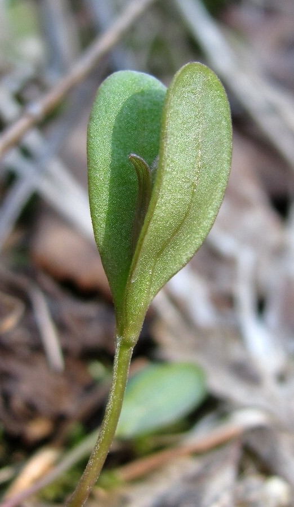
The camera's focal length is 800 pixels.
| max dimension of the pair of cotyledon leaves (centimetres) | 1.5 |
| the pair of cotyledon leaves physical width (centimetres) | 0.7 |
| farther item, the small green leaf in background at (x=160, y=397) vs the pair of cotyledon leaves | small green leaf in background |
